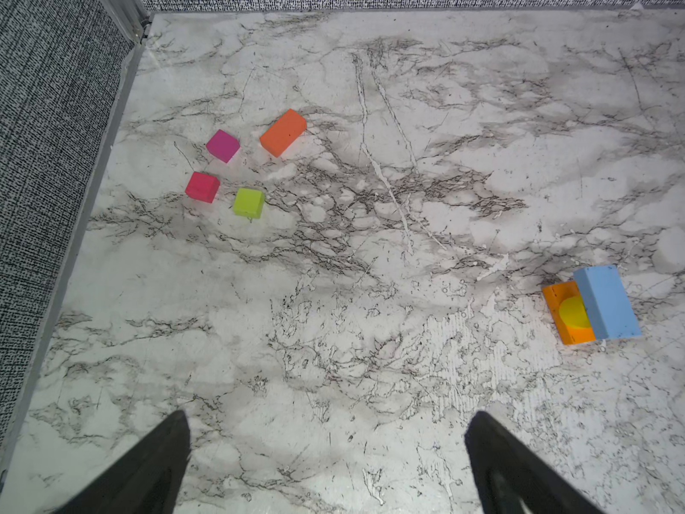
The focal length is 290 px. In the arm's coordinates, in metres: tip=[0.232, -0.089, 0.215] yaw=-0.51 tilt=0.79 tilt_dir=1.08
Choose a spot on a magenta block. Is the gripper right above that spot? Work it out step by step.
Magenta block: pixel (221, 145)
Going straight down, the gripper lands at: (328, 388)
Gap right in the image ≈ -0.136 m
Gap up in the image ≈ 0.278 m
Image right, in the arm's axes = (cos(yaw), sin(yaw)) = (cos(-0.51), sin(-0.51)) = (0.873, -0.488)
Image up, in the arm's axes = (-sin(yaw), cos(yaw)) = (0.488, 0.873)
Move = gap right × image right + gap up × image up = -0.136 × (0.873, -0.488) + 0.278 × (0.488, 0.873) = (0.017, 0.309) m
Goal = tip + move = (0.232, -0.089) + (0.017, 0.309) = (0.249, 0.220) m
Length of the move = √(0.017² + 0.309²) = 0.309 m
Lined up (within 0.02 m)? 0.309 ≥ 0.02, so no
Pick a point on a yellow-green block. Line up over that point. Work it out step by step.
Yellow-green block: pixel (250, 198)
Going straight down, the gripper lands at: (328, 388)
Gap right in the image ≈ -0.092 m
Gap up in the image ≈ 0.201 m
Image right, in the arm's axes = (cos(yaw), sin(yaw)) = (cos(-0.51), sin(-0.51)) = (0.873, -0.488)
Image up, in the arm's axes = (-sin(yaw), cos(yaw)) = (0.488, 0.873)
Move = gap right × image right + gap up × image up = -0.092 × (0.873, -0.488) + 0.201 × (0.488, 0.873) = (0.018, 0.220) m
Goal = tip + move = (0.232, -0.089) + (0.018, 0.220) = (0.250, 0.131) m
Length of the move = √(0.018² + 0.220²) = 0.221 m
Lined up to begin with (within 0.02 m)? 0.221 ≥ 0.02, so no
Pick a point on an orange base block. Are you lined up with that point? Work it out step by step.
Orange base block: pixel (555, 293)
Going straight down, the gripper lands at: (328, 388)
Gap right in the image ≈ 0.239 m
Gap up in the image ≈ 0.085 m
Image right, in the arm's axes = (cos(yaw), sin(yaw)) = (cos(-0.51), sin(-0.51)) = (0.873, -0.488)
Image up, in the arm's axes = (-sin(yaw), cos(yaw)) = (0.488, 0.873)
Move = gap right × image right + gap up × image up = 0.239 × (0.873, -0.488) + 0.085 × (0.488, 0.873) = (0.250, -0.042) m
Goal = tip + move = (0.232, -0.089) + (0.250, -0.042) = (0.482, -0.131) m
Length of the move = √(0.250² + (-0.042)²) = 0.254 m
Lined up (within 0.02 m)? 0.254 ≥ 0.02, so no
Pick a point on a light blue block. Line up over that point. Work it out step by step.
Light blue block: pixel (612, 318)
Going straight down, the gripper lands at: (328, 388)
Gap right in the image ≈ 0.246 m
Gap up in the image ≈ 0.054 m
Image right, in the arm's axes = (cos(yaw), sin(yaw)) = (cos(-0.51), sin(-0.51)) = (0.873, -0.488)
Image up, in the arm's axes = (-sin(yaw), cos(yaw)) = (0.488, 0.873)
Move = gap right × image right + gap up × image up = 0.246 × (0.873, -0.488) + 0.054 × (0.488, 0.873) = (0.241, -0.073) m
Goal = tip + move = (0.232, -0.089) + (0.241, -0.073) = (0.473, -0.162) m
Length of the move = √(0.241² + (-0.073)²) = 0.252 m
Lined up to begin with (within 0.02 m)? 0.252 ≥ 0.02, so no
